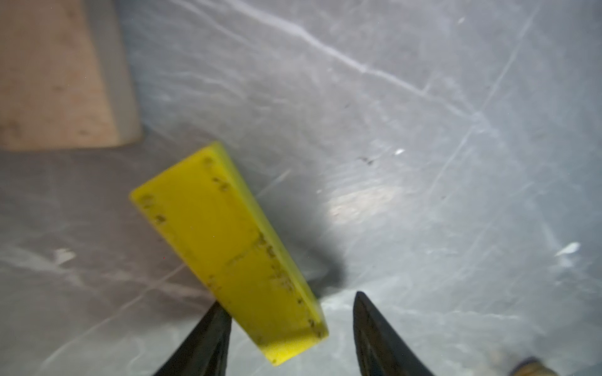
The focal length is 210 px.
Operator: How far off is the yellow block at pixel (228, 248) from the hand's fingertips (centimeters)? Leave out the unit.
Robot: 4.5
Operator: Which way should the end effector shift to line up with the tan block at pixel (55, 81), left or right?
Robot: left
